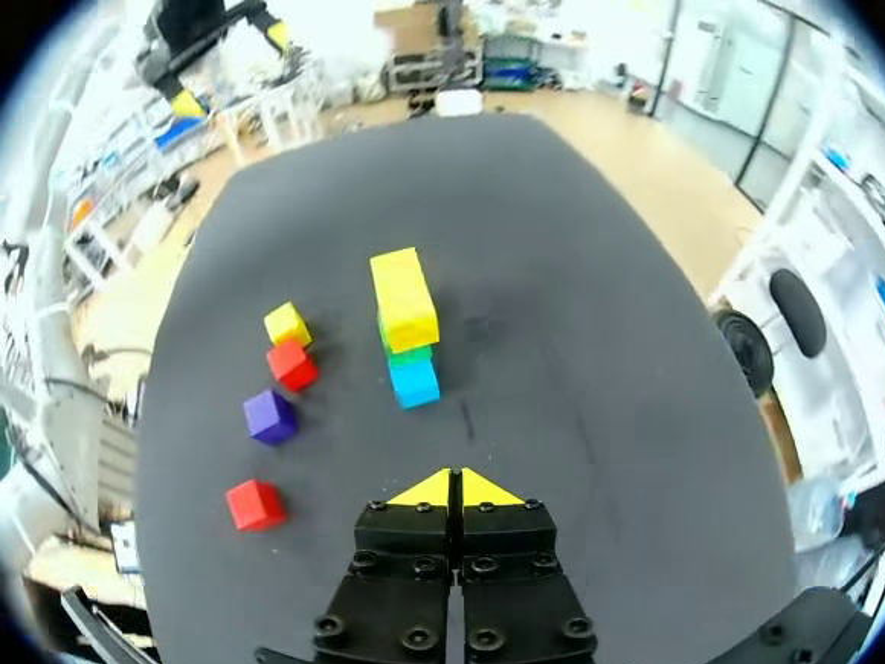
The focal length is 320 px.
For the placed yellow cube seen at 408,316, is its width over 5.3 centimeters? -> No
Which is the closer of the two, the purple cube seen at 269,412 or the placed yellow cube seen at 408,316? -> The placed yellow cube, it seems.
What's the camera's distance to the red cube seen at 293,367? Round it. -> The red cube seen at 293,367 sits about 23 centimeters away.
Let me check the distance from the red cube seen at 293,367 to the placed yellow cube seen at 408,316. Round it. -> Around 12 centimeters, point to point.
